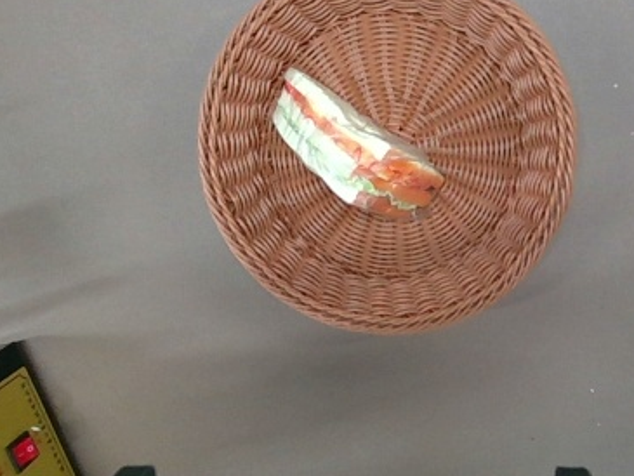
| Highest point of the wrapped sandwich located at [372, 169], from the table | 12.8 cm |
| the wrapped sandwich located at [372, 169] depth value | 46.0 cm |
